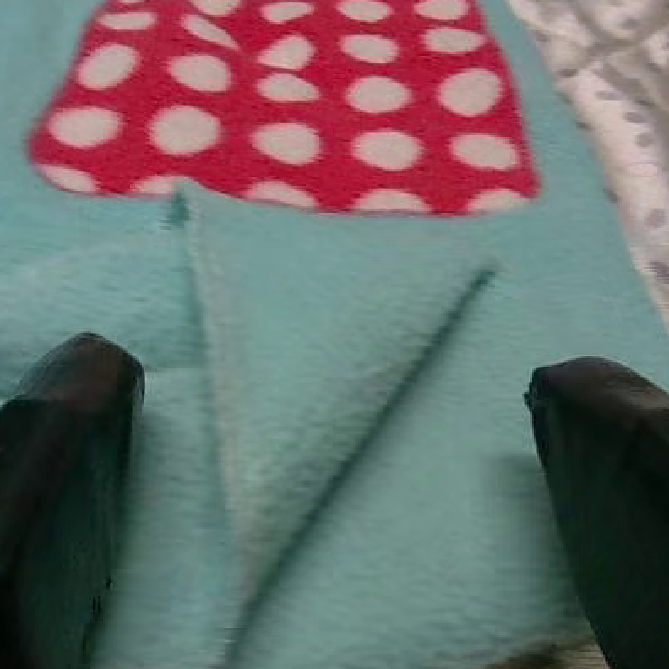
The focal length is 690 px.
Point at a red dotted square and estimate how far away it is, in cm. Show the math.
Position in the image: (337, 95)
Edge pixels: (60, 89), (514, 92)
Apparent size = sqrt((514 - 60)^2 + (92 - 89)^2) = 454 px
Physical size ≈ 13.7 cm
Depth = focal length * physical size / apparent size = 690 * 13.7 / 454 = 20.8 cm
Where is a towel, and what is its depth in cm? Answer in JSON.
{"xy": [340, 539], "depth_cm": 10.6}
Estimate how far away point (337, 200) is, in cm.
17.6
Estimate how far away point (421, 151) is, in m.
0.192
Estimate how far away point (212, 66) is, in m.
0.214
